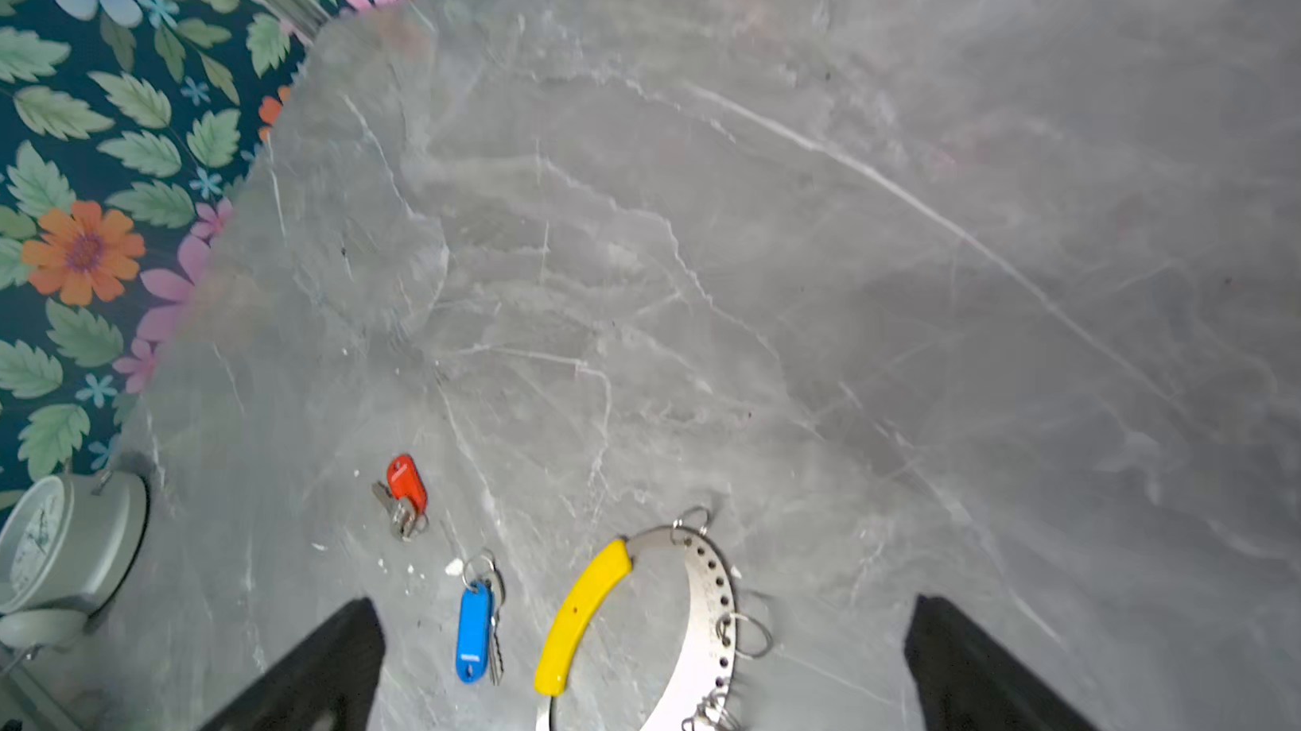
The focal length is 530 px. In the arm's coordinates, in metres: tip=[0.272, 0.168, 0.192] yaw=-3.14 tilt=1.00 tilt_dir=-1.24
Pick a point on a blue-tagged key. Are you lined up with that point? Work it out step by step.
Blue-tagged key: pixel (474, 631)
Where the gripper would land if lowered vertically: (819, 608)
Error right in the image: about -0.188 m
Error up in the image: about -0.012 m
Image right, in the arm's axes = (cos(yaw), sin(yaw)) = (cos(-3.14), sin(-3.14)) = (-1.000, -0.002)
Image up, in the arm's axes = (-sin(yaw), cos(yaw)) = (0.002, -1.000)
Move = error right * image right + error up * image up = -0.188 * (-1.000, -0.002) + (-0.012) * (0.002, -1.000) = (0.188, 0.012) m
New position = tip + move = (0.272, 0.168) + (0.188, 0.012) = (0.460, 0.180) m
Length of the move = sqrt(0.188^2 + 0.012^2) = 0.188 m
Lined up (within 0.02 m)? 0.188 >= 0.02, so no
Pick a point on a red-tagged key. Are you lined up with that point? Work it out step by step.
Red-tagged key: pixel (406, 477)
Where the gripper would land if lowered vertically: (819, 608)
Error right in the image: about -0.260 m
Error up in the image: about 0.073 m
Image right, in the arm's axes = (cos(yaw), sin(yaw)) = (cos(-3.14), sin(-3.14)) = (-1.000, -0.002)
Image up, in the arm's axes = (-sin(yaw), cos(yaw)) = (0.002, -1.000)
Move = error right * image right + error up * image up = -0.260 * (-1.000, -0.002) + 0.073 * (0.002, -1.000) = (0.260, -0.072) m
New position = tip + move = (0.272, 0.168) + (0.260, -0.072) = (0.532, 0.096) m
Length of the move = sqrt(0.260^2 + (-0.072)^2) = 0.270 m
Lined up (within 0.02 m)? 0.270 >= 0.02, so no
